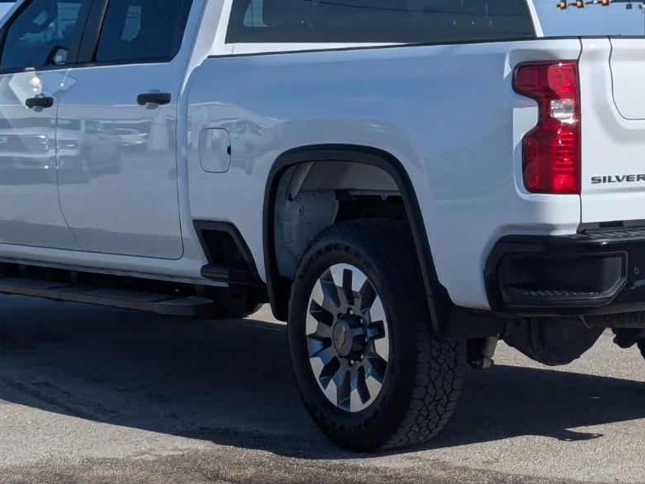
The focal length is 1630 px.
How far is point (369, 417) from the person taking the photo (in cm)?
618

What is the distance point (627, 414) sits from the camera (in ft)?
23.1

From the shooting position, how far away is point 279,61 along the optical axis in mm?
6518

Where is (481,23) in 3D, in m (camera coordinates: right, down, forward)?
(0.77, -1.06, 7.90)

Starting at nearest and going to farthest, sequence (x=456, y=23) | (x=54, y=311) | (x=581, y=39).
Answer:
(x=581, y=39)
(x=456, y=23)
(x=54, y=311)

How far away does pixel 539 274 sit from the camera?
5517 millimetres

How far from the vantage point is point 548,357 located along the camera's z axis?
612 cm

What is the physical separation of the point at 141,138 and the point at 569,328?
2288mm

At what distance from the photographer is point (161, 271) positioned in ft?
24.3

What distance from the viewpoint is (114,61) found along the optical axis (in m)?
7.67

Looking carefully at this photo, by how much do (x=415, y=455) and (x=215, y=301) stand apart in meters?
1.34

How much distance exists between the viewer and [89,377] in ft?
26.7

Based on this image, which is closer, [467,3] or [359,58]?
[359,58]

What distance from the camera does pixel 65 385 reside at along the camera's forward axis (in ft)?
25.9

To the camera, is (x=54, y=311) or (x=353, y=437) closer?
(x=353, y=437)

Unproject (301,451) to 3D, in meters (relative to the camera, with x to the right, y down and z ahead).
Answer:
(-0.08, 0.82, 6.43)

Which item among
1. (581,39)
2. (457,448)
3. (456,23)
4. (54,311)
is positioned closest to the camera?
(581,39)

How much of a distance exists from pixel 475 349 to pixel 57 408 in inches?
81.9

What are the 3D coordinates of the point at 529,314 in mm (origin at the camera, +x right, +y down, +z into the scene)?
(702, 246, 5533)

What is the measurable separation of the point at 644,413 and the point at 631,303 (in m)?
1.66

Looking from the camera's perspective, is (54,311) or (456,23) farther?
(54,311)

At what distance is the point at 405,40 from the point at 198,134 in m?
1.23

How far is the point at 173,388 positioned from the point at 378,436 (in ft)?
6.11
